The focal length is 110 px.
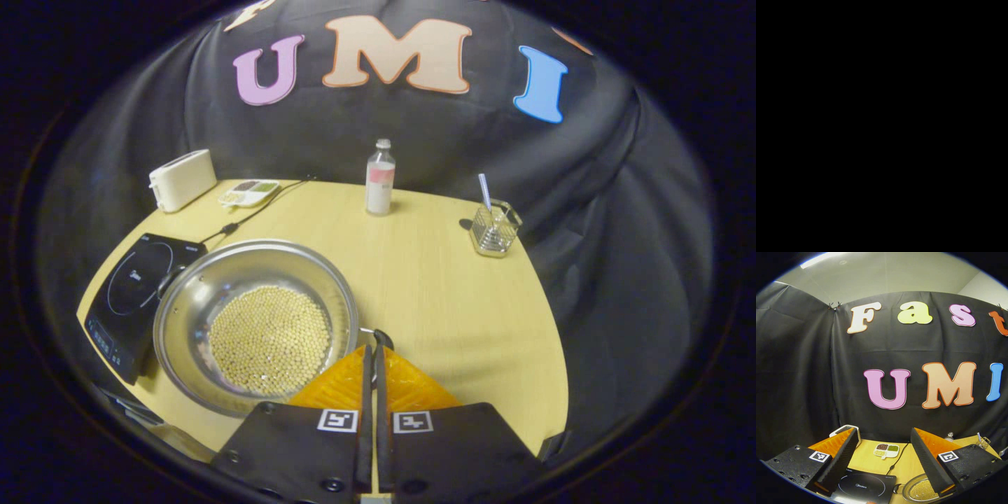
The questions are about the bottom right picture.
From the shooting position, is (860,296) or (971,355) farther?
(860,296)

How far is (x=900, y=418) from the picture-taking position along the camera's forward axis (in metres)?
0.689

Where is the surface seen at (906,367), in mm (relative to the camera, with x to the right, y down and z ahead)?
(145, -74, 665)

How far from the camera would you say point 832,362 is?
82.5 cm

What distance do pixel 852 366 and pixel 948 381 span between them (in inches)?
25.18

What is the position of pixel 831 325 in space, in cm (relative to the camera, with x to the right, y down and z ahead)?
(-46.0, -54.0, 84.4)

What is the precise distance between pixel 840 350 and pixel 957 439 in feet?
3.875

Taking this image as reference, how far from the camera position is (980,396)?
50.0cm

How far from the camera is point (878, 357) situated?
71.8 cm

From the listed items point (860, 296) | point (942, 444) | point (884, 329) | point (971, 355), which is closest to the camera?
point (942, 444)

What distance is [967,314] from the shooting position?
1.674ft

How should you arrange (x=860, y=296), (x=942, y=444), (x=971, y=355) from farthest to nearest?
(x=860, y=296)
(x=971, y=355)
(x=942, y=444)

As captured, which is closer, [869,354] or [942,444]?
[942,444]

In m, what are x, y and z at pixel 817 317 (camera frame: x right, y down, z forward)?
(-0.528, -0.566, 0.675)

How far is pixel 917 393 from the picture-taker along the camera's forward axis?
0.648 m

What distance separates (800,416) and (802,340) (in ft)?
1.779

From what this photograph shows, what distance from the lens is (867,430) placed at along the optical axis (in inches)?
30.41

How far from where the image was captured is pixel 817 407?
0.658 m

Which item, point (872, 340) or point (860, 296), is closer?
point (872, 340)

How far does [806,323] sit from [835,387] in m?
0.614

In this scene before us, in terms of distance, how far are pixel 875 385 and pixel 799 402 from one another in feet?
1.652

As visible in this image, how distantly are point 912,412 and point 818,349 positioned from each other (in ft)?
2.735

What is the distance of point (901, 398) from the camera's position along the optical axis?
0.677m
